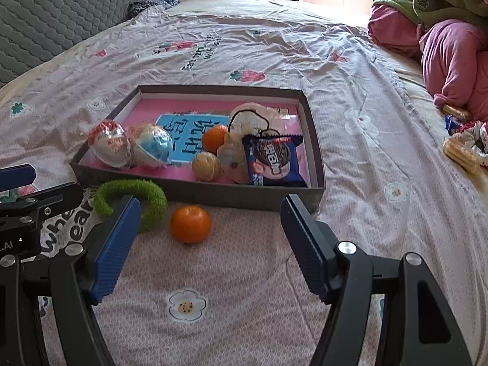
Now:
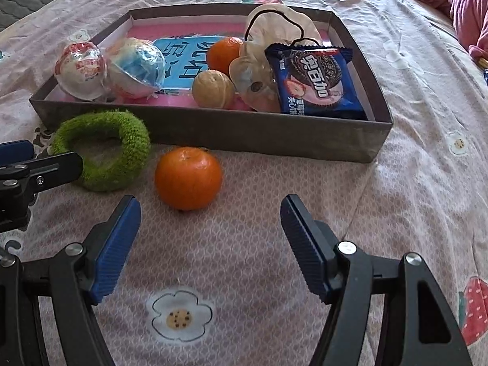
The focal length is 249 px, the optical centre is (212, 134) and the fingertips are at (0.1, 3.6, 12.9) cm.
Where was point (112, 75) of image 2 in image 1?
[137, 153]
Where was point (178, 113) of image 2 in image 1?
[183, 183]
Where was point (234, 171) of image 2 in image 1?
[219, 220]
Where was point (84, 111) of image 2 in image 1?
[116, 177]
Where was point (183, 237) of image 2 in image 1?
[188, 259]
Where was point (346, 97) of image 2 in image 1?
[291, 172]
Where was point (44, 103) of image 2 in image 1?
[83, 167]
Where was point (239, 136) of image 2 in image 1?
[222, 198]
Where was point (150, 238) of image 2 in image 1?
[167, 260]
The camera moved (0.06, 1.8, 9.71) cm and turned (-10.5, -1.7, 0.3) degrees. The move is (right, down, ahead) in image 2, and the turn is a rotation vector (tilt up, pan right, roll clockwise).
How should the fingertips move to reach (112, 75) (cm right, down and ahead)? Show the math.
Match in image 1: (137, 153)
Lens distortion: too large to triangulate
Depth by eye ~ 18.0 cm
Right of the camera ~ -7.8 cm
Down from the camera ~ -4.6 cm
Offset = (right, down, depth) - fingertips = (-7.8, -4.6, 18.0) - (0.1, 3.6, 12.9) = (-7.9, -8.2, 5.1) cm
Would closing now pinch that exact spot? no
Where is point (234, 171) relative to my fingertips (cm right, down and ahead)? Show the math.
Match in image 1: (219, 220)
Lens distortion: small
With the camera's turn undone = (219, 220) rotated by (10.5, 1.7, -0.3) degrees = (226, 171)
Shift in x = 226 - 234 = -8 px, too small to triangulate
Depth by eye ~ 15.9 cm
Right of the camera = (x - centre x) * depth / focal length = (234 - 212) * 15.9 / 249 = 1.4 cm
Down from the camera = (y - centre y) * depth / focal length = (171 - 134) * 15.9 / 249 = 2.4 cm
Offset = (right, down, depth) - fingertips = (1.4, 2.4, 15.9) - (0.1, 3.6, 12.9) = (1.3, -1.2, 3.0) cm
Would closing now pinch that exact spot? no
